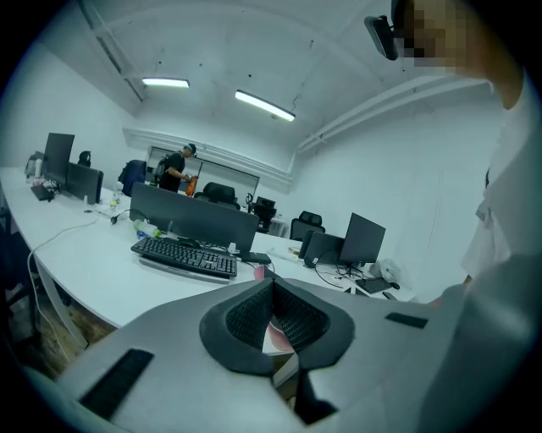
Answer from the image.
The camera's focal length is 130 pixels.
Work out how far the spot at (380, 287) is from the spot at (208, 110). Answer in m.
4.790

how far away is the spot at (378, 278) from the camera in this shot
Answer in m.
0.838

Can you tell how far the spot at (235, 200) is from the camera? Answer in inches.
139.4

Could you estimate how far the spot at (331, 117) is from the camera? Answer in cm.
229.0

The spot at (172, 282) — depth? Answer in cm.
33.8

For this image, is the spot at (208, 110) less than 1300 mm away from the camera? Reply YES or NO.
NO

